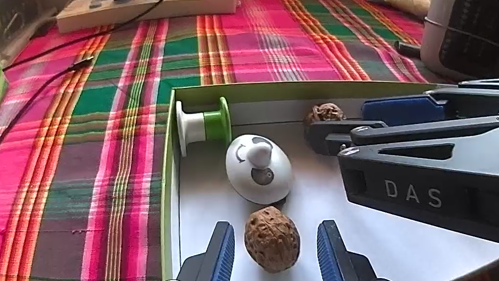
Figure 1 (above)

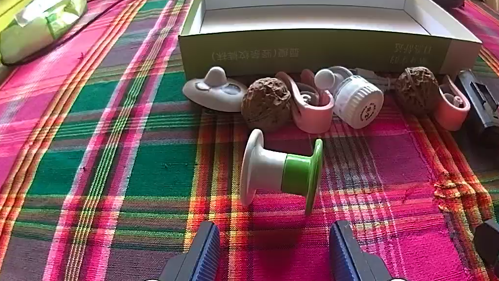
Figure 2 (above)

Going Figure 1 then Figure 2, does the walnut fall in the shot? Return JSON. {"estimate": "no"}
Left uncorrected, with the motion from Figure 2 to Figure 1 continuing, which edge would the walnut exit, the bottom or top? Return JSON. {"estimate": "bottom"}
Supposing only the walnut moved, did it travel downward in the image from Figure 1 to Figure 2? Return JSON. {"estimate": "no"}
